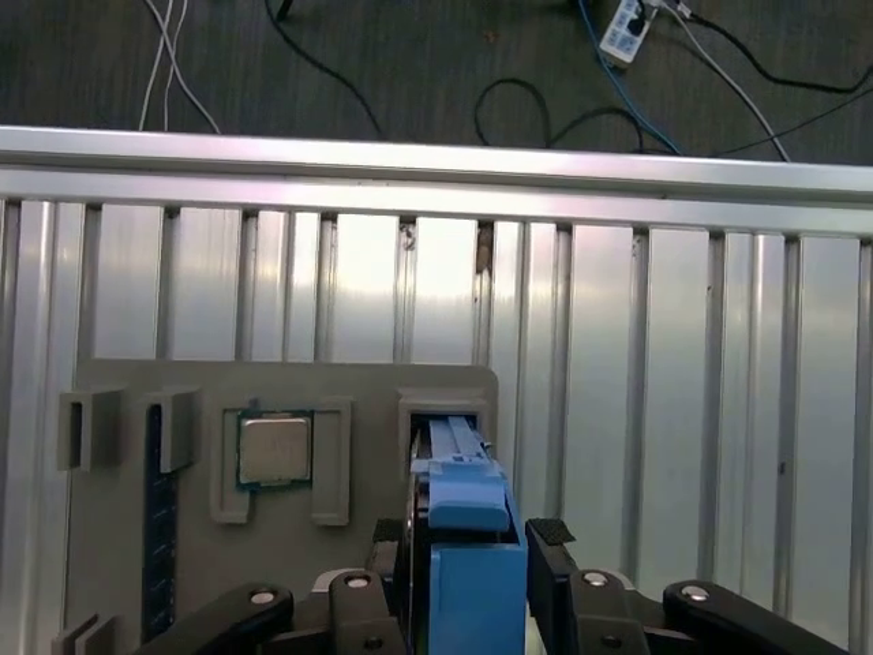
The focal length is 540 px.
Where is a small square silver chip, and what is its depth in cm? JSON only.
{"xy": [274, 442], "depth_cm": 25.4}
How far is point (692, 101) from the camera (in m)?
1.138
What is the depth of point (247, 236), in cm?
27.9
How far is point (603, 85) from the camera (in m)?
1.133
